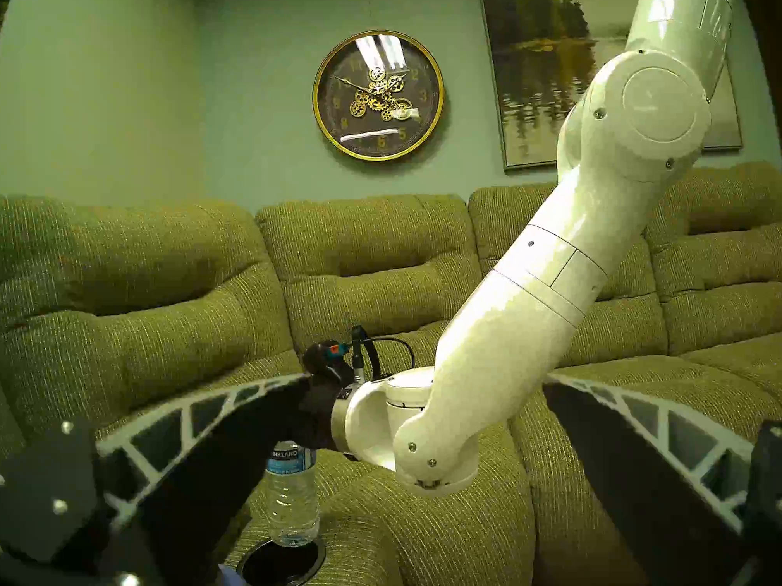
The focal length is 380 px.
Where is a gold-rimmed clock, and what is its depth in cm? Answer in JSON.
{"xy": [378, 94], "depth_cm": 165.7}
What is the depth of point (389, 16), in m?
1.661
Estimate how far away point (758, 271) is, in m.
1.210
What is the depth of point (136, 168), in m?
1.301
